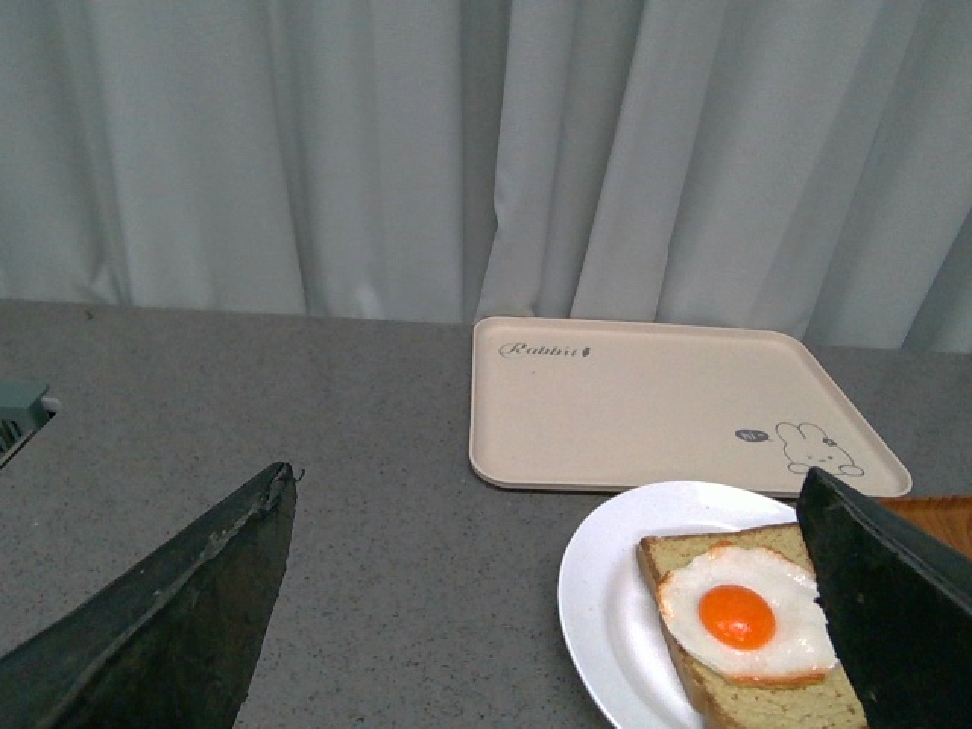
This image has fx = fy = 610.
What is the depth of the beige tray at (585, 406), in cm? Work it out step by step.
Physical span ≈ 38.3 cm
Edges: (472, 401), (859, 415)
Span in the image = sqrt((859 - 472)^2 + (415 - 401)^2) = 387 px
Depth = focal length * physical span / span in the image = 610 * 38.3 / 387 = 60.4 cm
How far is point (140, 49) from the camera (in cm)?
55.0
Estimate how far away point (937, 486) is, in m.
0.525
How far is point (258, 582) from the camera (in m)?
0.085
